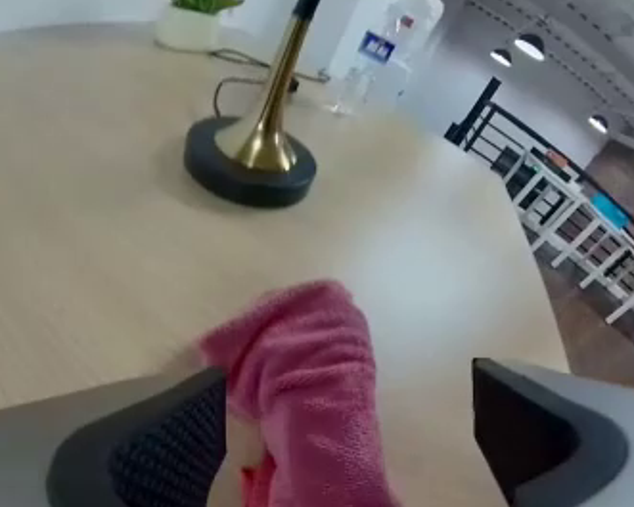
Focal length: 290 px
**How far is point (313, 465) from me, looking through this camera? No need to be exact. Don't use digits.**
eleven centimetres

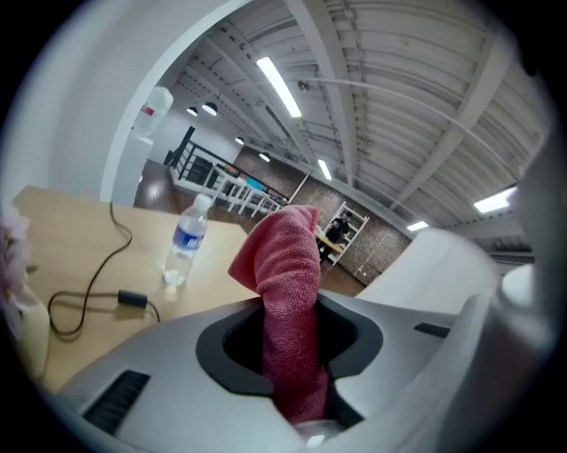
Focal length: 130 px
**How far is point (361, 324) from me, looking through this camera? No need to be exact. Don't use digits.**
five centimetres

